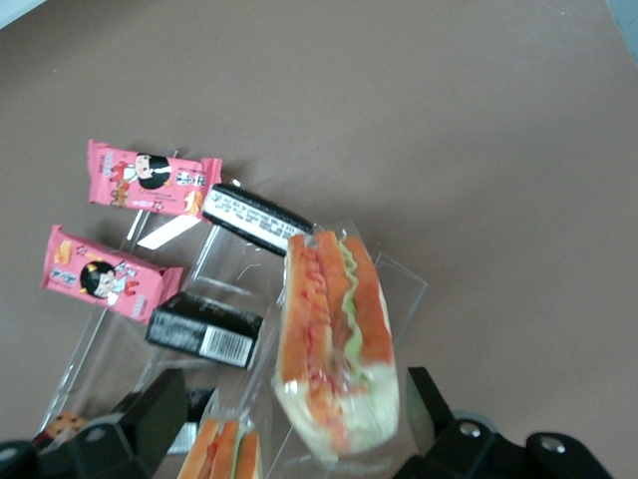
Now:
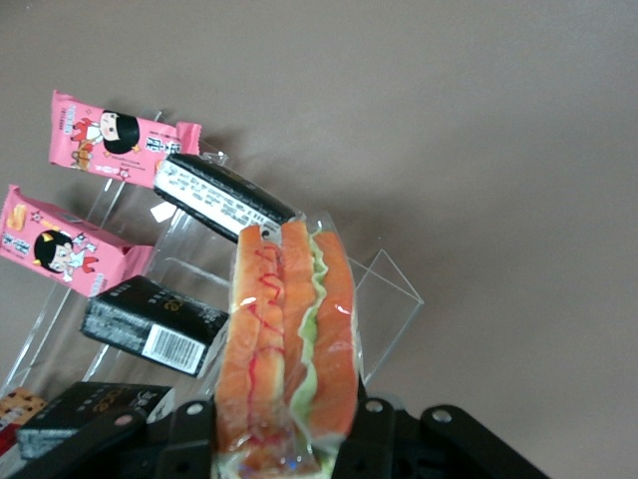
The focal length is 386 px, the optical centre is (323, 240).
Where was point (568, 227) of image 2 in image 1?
[535, 218]
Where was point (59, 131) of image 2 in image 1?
[99, 174]
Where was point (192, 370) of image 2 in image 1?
[243, 362]
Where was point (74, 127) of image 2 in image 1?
[112, 169]
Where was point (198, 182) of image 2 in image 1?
[239, 204]
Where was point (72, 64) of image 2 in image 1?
[95, 115]
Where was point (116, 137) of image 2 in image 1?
[149, 175]
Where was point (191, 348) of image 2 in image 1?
[241, 344]
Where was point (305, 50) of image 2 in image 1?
[300, 89]
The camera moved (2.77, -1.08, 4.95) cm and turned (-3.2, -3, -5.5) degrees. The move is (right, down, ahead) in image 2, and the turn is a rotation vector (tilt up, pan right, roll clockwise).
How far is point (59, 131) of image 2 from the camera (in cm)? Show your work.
Same point in image 1: (99, 174)
Lens distortion: small
With the camera's turn undone = (99, 174) rotated by (3.2, 3, 5.5) degrees = (131, 134)
Disparity in x = 131 - 59 = 72 px
Pixels from centre = 131 - 323 = -192 px
Depth = (focal length * move right - pixels from centre * move ahead) / disparity = (386 * 2.77 - (-192) * 4.95) / 72 = (1069.22 - (-950.4)) / 72 = 2019.62 / 72 = 28.1 cm
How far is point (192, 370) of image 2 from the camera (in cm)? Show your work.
Same point in image 1: (243, 362)
Lens distortion: small
With the camera's turn undone = (243, 362) rotated by (3.2, 3, 5.5) degrees = (255, 331)
Disparity in x = 255 - 192 = 63 px
Pixels from centre = 255 - 323 = -68 px
Depth = (focal length * move right - pixels from centre * move ahead) / disparity = (386 * 2.77 - (-68) * 4.95) / 63 = (1069.22 - (-336.6)) / 63 = 1405.82 / 63 = 22.3 cm
